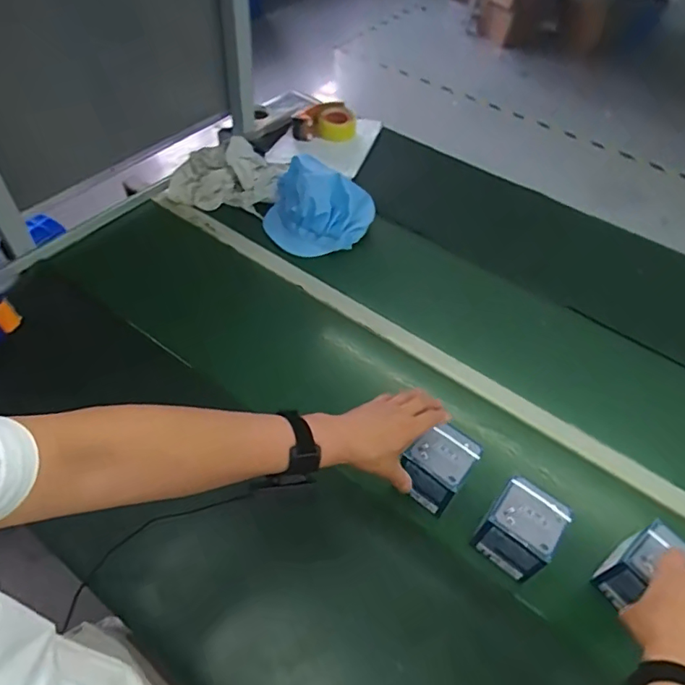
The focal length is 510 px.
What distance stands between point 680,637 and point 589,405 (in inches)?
29.36

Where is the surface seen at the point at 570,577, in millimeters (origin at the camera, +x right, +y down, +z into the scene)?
(294, 303, 655)

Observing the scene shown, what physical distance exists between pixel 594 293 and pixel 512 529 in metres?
0.62

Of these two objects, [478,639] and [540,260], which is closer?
[478,639]

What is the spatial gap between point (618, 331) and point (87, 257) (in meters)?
1.09

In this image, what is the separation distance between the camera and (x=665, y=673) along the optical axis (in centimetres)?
37.3

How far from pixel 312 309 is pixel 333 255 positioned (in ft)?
0.49

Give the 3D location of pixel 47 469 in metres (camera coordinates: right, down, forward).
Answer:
(-0.215, 0.093, 0.367)

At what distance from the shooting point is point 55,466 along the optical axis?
0.37 meters

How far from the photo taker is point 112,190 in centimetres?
122.1

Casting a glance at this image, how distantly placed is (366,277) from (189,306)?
1.306ft

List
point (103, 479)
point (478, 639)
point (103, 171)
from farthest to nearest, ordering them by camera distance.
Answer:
point (103, 171) > point (478, 639) > point (103, 479)

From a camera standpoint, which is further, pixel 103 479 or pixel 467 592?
pixel 467 592

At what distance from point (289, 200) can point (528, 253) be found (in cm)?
50.2

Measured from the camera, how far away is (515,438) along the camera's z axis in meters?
0.83

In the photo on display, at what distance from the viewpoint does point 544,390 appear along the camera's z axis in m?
1.11

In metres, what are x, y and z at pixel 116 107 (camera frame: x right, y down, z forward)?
(-0.423, -0.439, 0.940)

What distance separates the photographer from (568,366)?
1089mm

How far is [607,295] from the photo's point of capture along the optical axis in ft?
3.37

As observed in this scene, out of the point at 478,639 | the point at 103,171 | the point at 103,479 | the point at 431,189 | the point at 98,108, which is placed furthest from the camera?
the point at 431,189

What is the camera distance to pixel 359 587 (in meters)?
0.69

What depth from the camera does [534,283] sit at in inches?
40.92

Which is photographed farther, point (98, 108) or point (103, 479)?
point (98, 108)
